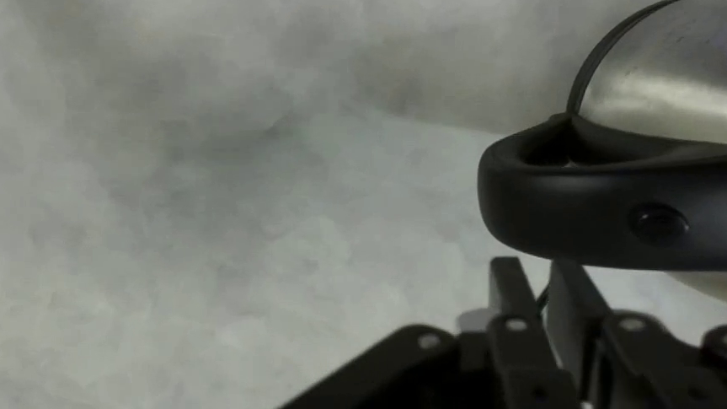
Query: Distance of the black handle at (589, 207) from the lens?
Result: ~8.0 inches
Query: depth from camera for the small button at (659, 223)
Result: ~7.7 inches
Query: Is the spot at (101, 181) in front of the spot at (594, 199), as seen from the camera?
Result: no
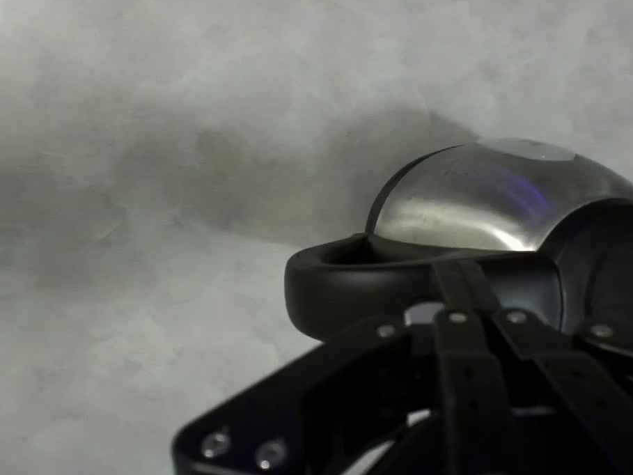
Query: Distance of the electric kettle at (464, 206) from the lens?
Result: ~10.1 inches
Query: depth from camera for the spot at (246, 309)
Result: ~16.8 inches
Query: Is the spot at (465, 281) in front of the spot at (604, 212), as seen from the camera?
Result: yes
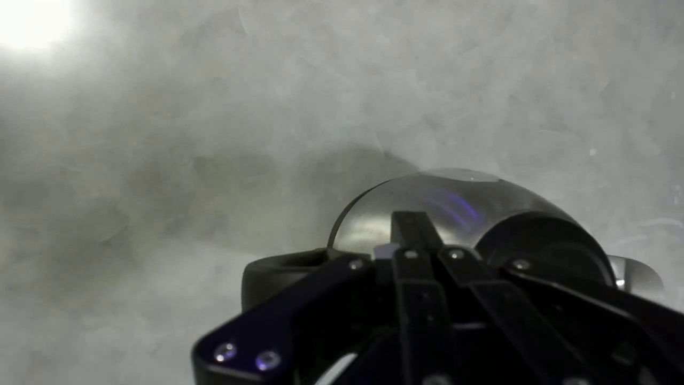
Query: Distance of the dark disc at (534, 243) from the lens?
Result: ~7.1 inches
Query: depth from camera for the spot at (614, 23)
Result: ~17.1 inches
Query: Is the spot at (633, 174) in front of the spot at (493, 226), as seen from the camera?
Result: no
